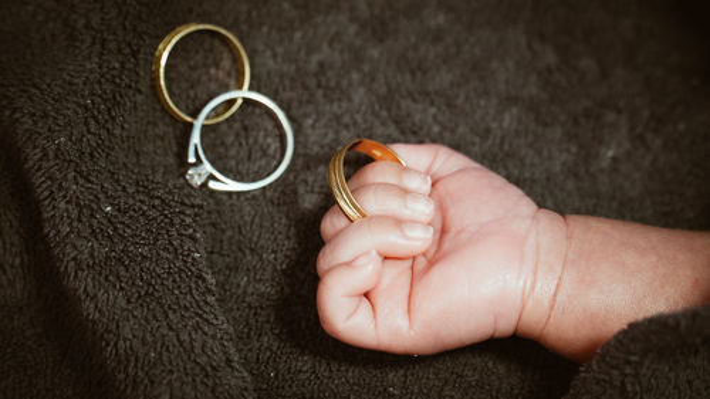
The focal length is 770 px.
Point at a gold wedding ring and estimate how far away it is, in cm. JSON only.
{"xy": [164, 60], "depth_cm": 15.7}
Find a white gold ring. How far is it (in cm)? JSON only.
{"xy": [215, 173], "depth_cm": 15.5}
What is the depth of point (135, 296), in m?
0.141
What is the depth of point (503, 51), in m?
0.190
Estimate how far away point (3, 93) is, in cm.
14.6
